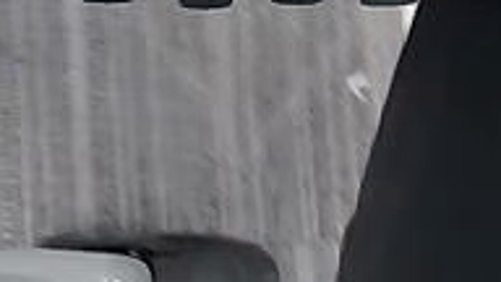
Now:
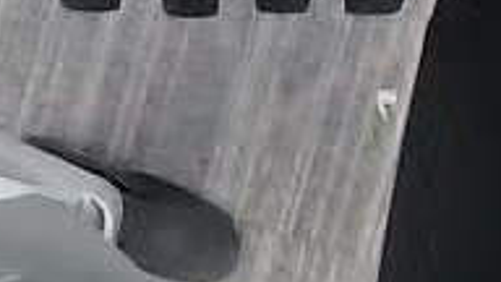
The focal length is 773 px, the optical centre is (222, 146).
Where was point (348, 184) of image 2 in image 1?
[355, 172]
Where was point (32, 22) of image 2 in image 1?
[7, 133]
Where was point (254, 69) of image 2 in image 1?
[228, 100]
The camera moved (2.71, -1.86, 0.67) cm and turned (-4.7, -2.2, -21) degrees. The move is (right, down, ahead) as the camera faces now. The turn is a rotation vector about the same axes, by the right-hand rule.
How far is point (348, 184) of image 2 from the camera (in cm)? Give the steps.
Match in image 1: (355, 172)
Lens distortion: small
With the camera's turn undone = (355, 172) rotated by (4.7, 2.2, 21) degrees = (378, 162)
Parallax in x = 378 - 348 = 30 px
Pixels from centre = 378 - 222 = 156 px
Depth = (focal length × move right - pixels from centre × move ahead) / parallax = (773 × 2.71 - 156 × 0.67) / 30 = (2094.83 - 104.52) / 30 = 1990.31 / 30 = 66.3 cm
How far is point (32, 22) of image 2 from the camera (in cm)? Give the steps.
Match in image 1: (7, 133)
Lens distortion: small
With the camera's turn undone = (7, 133) rotated by (4.7, 2.2, 21) degrees = (67, 0)
Parallax in x = 67 - 32 = 35 px
Pixels from centre = 67 - 222 = -155 px
Depth = (focal length × move right - pixels from centre × move ahead) / parallax = (773 × 2.71 - (-155) × 0.67) / 35 = (2094.83 - (-103.85)) / 35 = 2198.68 / 35 = 62.8 cm
